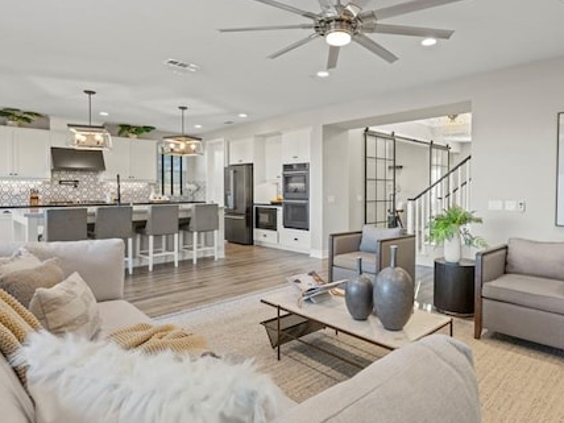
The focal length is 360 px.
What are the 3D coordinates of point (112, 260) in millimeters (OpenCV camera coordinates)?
(-1266, 363, 2970)

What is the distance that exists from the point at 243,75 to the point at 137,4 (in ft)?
6.04

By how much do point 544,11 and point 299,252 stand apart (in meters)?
5.42

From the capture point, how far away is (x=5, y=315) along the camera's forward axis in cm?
133

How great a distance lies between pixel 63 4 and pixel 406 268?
12.6 feet

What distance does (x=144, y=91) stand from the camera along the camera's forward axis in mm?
5577

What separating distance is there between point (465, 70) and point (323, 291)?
326 centimetres

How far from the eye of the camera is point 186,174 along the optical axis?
1021cm

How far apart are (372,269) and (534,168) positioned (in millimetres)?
2195

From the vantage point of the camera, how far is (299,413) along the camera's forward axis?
0.70 meters

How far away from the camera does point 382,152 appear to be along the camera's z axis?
7716 mm

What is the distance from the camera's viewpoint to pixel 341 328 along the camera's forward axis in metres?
2.14

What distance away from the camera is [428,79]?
4.42 metres

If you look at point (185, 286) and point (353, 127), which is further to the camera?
point (353, 127)

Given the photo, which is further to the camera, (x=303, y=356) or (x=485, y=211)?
(x=485, y=211)

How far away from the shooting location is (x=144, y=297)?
4.38 metres

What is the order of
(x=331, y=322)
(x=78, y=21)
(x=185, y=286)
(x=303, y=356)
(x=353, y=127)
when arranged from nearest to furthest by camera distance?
(x=331, y=322)
(x=303, y=356)
(x=78, y=21)
(x=185, y=286)
(x=353, y=127)

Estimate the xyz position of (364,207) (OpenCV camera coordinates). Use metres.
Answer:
(1.77, -0.09, 7.36)

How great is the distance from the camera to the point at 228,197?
8.61 metres

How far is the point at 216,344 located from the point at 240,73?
318 cm

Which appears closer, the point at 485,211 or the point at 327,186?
the point at 485,211

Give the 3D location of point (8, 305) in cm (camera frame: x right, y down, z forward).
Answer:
(-101, 35, 152)

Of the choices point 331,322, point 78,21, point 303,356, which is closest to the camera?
point 331,322
